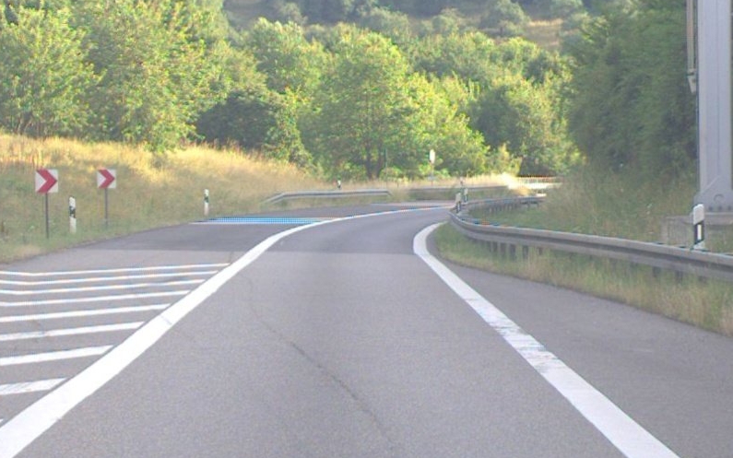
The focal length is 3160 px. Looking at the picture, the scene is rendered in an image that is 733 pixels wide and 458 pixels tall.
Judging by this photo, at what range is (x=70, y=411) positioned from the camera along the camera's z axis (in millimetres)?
21407

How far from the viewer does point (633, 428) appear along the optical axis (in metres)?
20.5

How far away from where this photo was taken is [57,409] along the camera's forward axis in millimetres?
21366

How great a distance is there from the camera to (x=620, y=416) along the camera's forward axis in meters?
21.1
